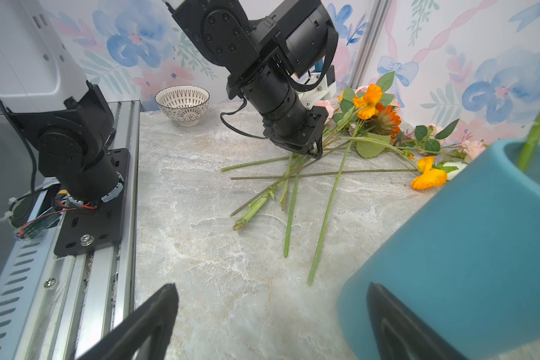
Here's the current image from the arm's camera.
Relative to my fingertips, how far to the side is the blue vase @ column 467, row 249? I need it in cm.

My estimate is 10.5 centimetres right.

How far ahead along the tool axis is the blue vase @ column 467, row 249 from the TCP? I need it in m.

The blue vase @ column 467, row 249: 0.017 metres.

